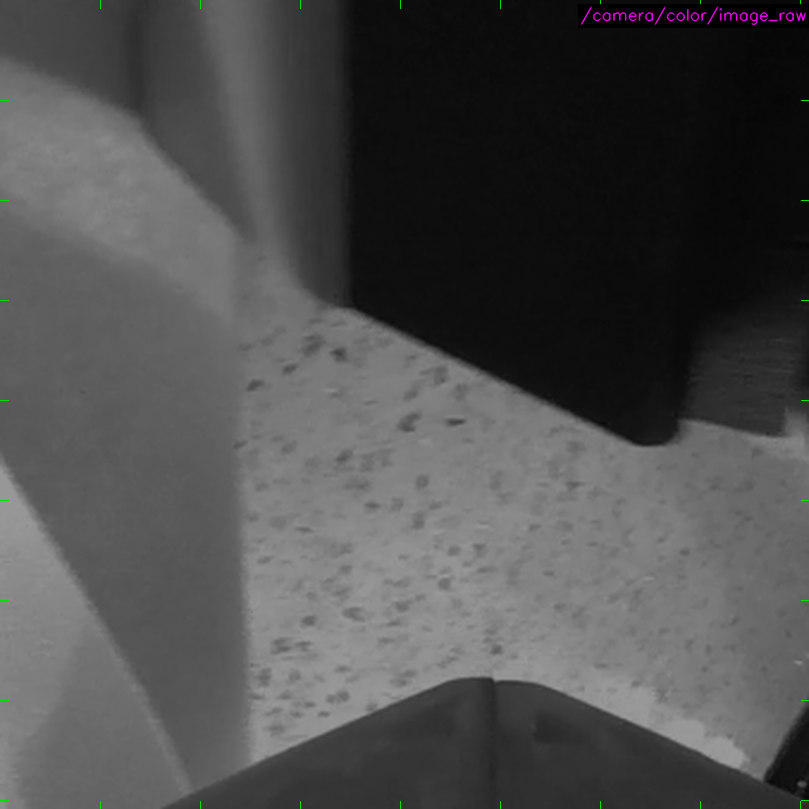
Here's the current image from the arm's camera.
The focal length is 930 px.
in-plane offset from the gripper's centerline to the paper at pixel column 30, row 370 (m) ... left: 0.050 and up: 0.030
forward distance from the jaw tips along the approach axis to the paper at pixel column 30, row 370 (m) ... 0.021
